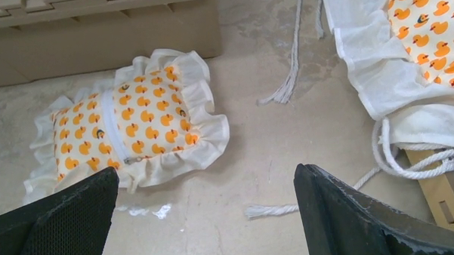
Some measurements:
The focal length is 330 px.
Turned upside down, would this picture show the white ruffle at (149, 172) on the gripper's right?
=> yes
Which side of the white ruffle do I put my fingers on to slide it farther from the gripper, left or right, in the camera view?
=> right
